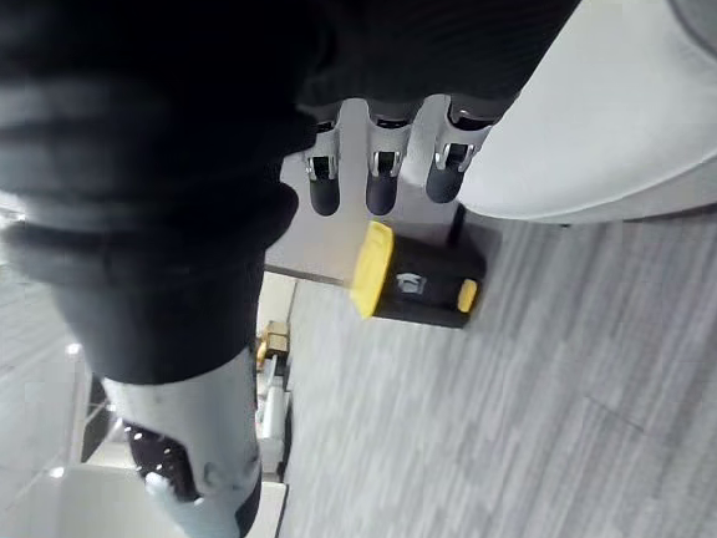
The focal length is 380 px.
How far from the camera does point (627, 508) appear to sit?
0.74 m

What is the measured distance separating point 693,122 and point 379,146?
47.4 centimetres

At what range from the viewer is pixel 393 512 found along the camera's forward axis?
167.5 centimetres

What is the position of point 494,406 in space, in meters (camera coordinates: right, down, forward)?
(0.422, 0.428, 1.190)

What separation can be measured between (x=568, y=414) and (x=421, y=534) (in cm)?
86.1

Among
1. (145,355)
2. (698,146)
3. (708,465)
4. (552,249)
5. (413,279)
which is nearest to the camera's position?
(145,355)

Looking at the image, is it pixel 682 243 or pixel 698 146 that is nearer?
pixel 698 146

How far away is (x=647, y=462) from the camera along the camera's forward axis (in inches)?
28.60

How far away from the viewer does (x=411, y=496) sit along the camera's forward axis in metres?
1.56

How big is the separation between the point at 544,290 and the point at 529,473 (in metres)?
0.49

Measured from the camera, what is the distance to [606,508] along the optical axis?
2.551 feet

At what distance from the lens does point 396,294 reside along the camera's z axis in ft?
4.50

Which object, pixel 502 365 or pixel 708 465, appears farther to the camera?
pixel 502 365

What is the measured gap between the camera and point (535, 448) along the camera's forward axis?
0.99 metres

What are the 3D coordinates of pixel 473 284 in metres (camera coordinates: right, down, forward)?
(0.423, 0.058, 1.419)

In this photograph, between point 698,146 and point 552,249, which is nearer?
point 698,146

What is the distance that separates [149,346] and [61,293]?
12mm

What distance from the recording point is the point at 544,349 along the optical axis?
1.04 m

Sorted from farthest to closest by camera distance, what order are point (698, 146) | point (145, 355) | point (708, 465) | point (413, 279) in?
point (413, 279)
point (708, 465)
point (698, 146)
point (145, 355)

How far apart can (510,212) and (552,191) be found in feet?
0.41

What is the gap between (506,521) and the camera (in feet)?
3.38

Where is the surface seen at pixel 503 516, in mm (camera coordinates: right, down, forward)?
(396, 678, 1043)
